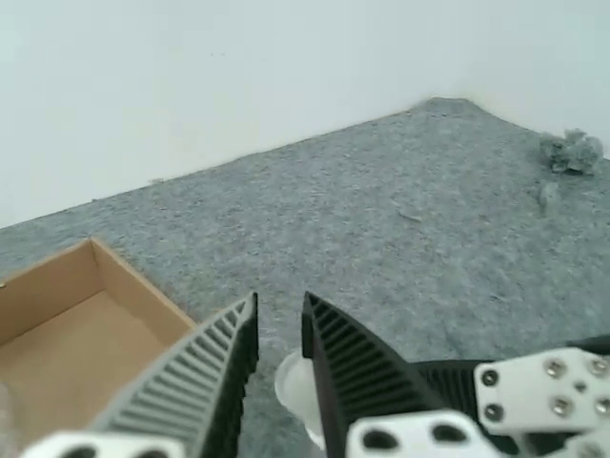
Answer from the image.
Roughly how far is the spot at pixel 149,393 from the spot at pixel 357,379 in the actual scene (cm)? 4.2
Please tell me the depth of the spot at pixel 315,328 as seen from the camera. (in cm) 11.4
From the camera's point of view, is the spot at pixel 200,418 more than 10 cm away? No.
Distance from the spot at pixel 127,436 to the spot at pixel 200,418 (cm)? 1.3
